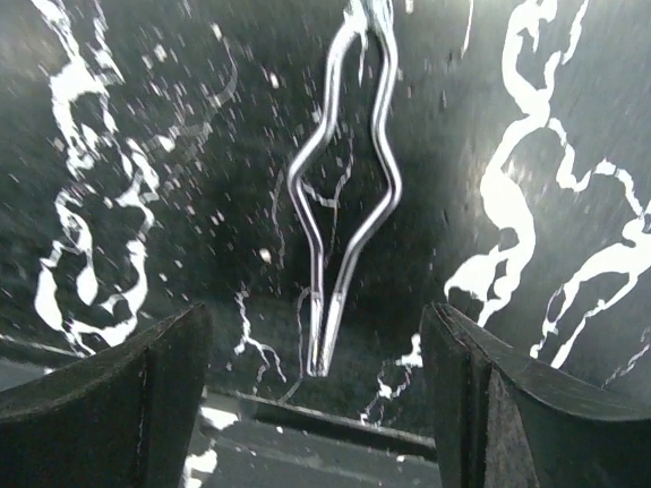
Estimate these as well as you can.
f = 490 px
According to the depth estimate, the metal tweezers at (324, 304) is 176 mm from the camera.
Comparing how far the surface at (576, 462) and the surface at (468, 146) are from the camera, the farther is the surface at (468, 146).
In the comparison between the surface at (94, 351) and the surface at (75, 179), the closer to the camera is the surface at (75, 179).
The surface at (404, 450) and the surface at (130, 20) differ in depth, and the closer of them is the surface at (130, 20).
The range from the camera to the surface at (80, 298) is 185 mm.
